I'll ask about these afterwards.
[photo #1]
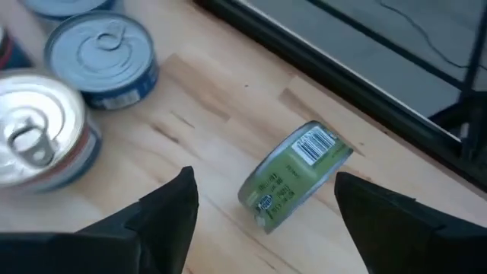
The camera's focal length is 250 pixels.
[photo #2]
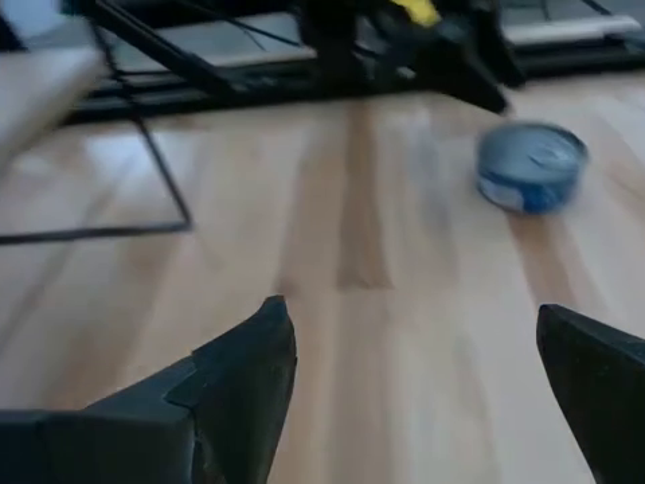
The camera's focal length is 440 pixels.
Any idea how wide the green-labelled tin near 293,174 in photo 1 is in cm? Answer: roughly 3.4 centimeters
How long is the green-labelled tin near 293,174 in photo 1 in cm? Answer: Maybe 7.1 centimeters.
